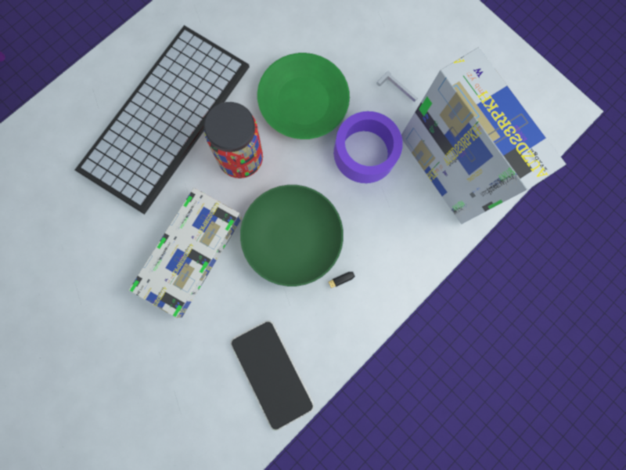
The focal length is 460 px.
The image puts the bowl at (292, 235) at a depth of 72.2 cm.
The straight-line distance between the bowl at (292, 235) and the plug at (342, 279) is 10.5 cm.
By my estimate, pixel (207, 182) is 73.5 cm from the camera.
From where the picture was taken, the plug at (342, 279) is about 70.7 cm away.
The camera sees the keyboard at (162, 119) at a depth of 73.2 cm.
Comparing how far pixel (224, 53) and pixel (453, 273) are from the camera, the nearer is pixel (224, 53).
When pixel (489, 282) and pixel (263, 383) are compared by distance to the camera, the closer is pixel (263, 383).
